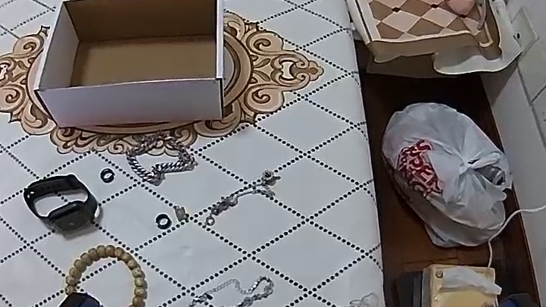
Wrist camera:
I want the one farther from the camera, the white cardboard box @ <122, 57> or the black watch @ <80, 214>.
Answer:
the white cardboard box
what is distance of the plastic bag @ <446, 166> to the camera
Answer:
77.1 cm
The plastic bag @ <446, 166> length?
Answer:
30.6 cm
How far is it from the black watch @ <80, 214> over to the plastic bag @ <446, 166>?
Answer:
59.3 cm
